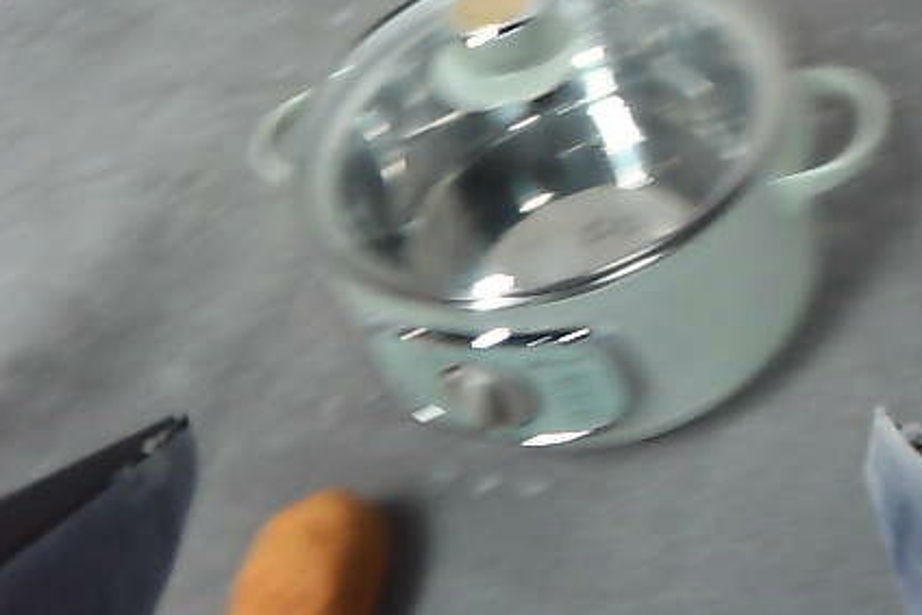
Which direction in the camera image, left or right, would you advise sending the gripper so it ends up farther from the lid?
right
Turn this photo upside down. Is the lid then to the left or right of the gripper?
right
